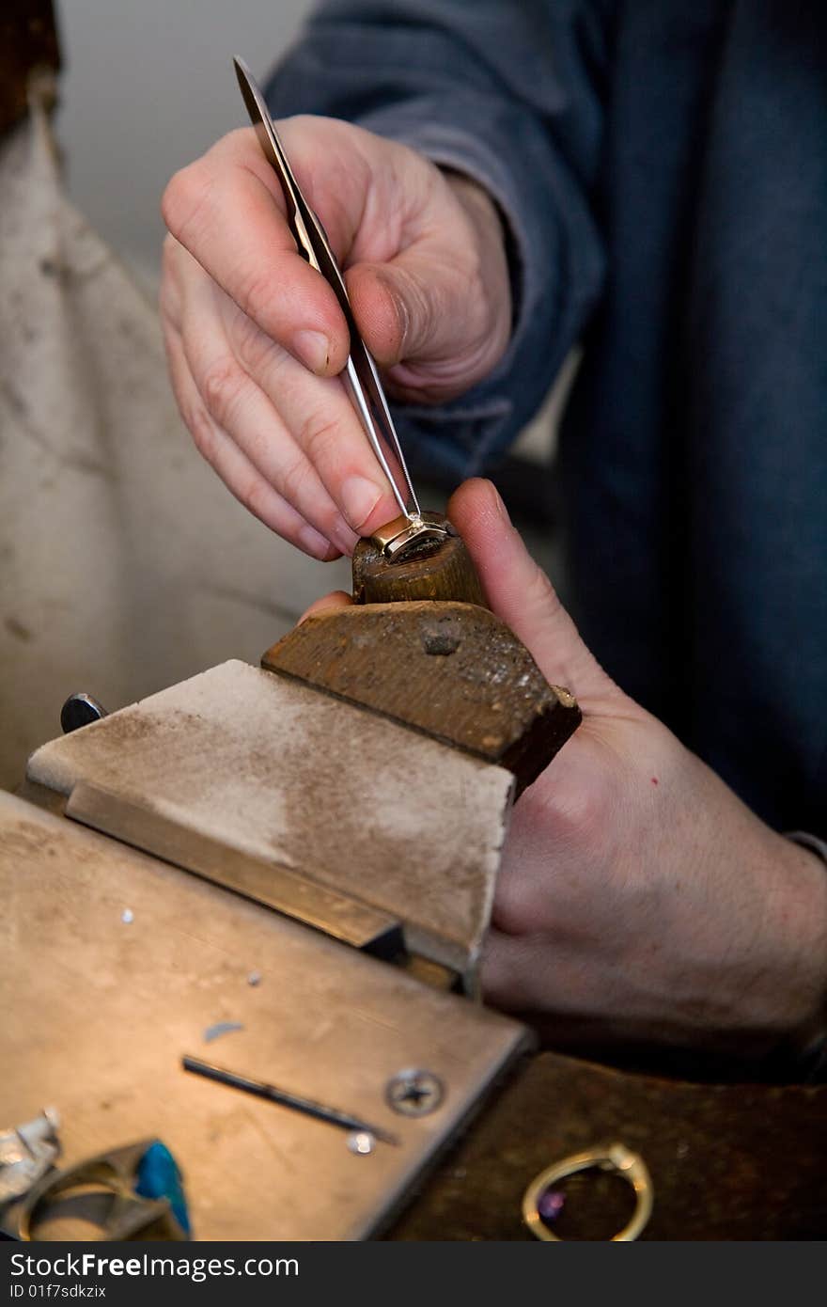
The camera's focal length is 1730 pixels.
The camera sees the metal tweezers at a depth of 42.5 cm.
The camera sees the worn wooden block seen at (437, 679) at a depth of 36.0 cm.
The camera sees the spot at pixel (394, 942) at a depth of 31.9 cm.
The camera sees the gold ring seen at (585, 1163) at a depth of 30.1 cm.
The camera sees the spot at pixel (559, 131) at a depth of 59.4 cm.
The camera sees the spot at pixel (709, 449) at a depth of 56.6 cm.
From where the picture was taken, the spot at pixel (474, 742) is about 34.7 cm away.
The real-world distance between the gold ring seen at (585, 1163) and the spot at pixel (709, 449) is approximately 31.4 cm.
